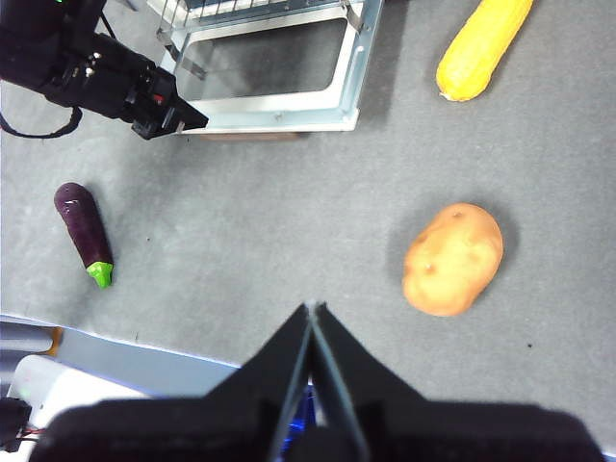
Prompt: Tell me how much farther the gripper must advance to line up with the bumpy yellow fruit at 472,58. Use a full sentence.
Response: The approach depth from the fingertips to the bumpy yellow fruit at 472,58 is about 0.284 meters.

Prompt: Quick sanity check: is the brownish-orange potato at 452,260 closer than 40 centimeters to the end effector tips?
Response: yes

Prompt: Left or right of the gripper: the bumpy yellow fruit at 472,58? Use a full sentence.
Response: To grasp the bumpy yellow fruit at 472,58, the jaws have to slide right.

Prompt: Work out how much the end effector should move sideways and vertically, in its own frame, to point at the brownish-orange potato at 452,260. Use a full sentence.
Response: To center the brownish-orange potato at 452,260 on the tool axis, the gripper moves 0.102 meters right and 0.065 meters down.

